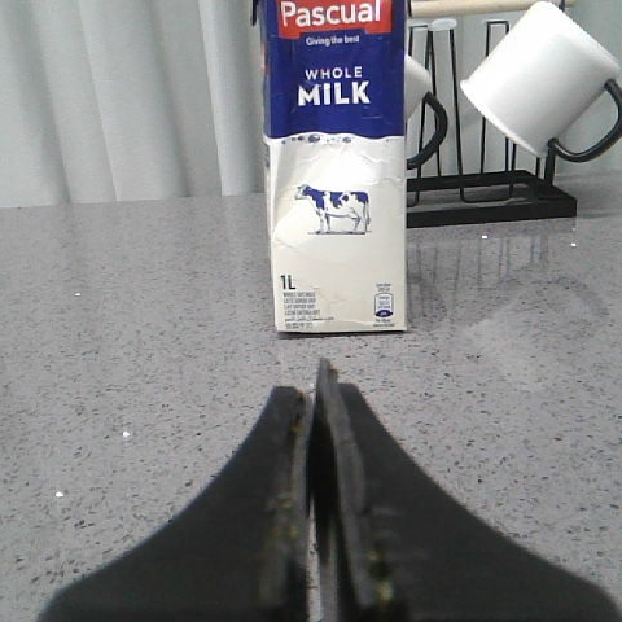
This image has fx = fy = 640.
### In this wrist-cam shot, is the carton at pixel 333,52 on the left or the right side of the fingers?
Right

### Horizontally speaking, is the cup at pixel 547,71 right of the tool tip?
Yes

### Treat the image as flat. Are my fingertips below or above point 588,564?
Above

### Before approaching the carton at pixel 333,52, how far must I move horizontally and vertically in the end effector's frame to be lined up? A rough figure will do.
1 centimetre right, then 7 centimetres up

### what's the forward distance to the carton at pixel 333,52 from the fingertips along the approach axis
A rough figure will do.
About 23 centimetres

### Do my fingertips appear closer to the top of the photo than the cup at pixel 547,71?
No

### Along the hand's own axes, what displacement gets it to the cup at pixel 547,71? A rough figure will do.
18 centimetres right; 5 centimetres up; 41 centimetres forward

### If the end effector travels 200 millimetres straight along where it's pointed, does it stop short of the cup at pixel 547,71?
Yes

